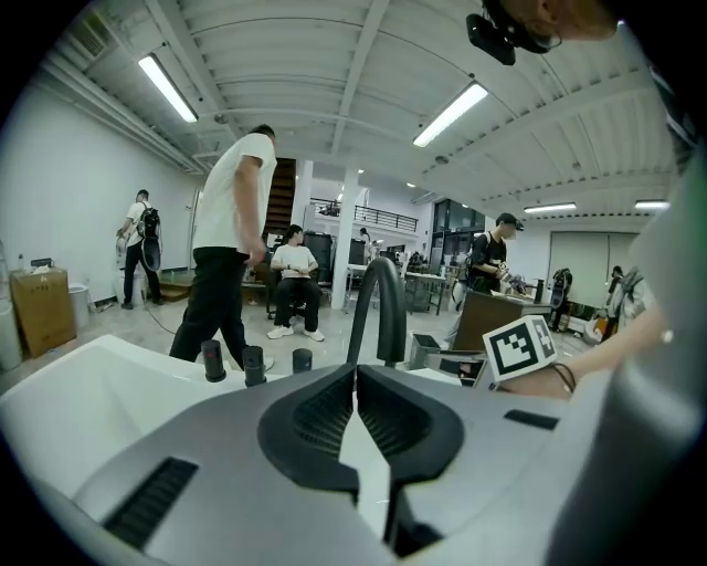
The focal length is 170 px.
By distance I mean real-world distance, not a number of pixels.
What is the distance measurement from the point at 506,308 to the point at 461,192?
367.1 centimetres

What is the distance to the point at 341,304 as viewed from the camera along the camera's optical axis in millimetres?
3005

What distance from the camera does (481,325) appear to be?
1.04 meters

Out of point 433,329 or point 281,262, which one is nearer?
point 281,262

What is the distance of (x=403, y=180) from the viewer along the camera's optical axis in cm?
303.4

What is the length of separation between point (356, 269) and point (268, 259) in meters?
1.40

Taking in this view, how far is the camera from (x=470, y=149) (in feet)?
6.00

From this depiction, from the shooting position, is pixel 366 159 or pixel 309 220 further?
pixel 309 220

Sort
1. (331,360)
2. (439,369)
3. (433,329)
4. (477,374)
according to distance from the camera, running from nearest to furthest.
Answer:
(477,374) → (439,369) → (331,360) → (433,329)

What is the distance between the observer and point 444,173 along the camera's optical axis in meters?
2.80

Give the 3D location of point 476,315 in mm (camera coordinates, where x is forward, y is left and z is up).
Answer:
(1092, -944, -247)

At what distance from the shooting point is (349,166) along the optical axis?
2682 mm

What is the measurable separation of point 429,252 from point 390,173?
3.22m

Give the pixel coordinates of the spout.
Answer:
(379, 305)

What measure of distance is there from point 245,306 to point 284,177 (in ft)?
9.35

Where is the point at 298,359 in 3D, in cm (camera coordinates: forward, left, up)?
(31.3, 11.0, -15.6)

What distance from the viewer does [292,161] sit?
2.87 metres

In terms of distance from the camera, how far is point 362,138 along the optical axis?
2259mm
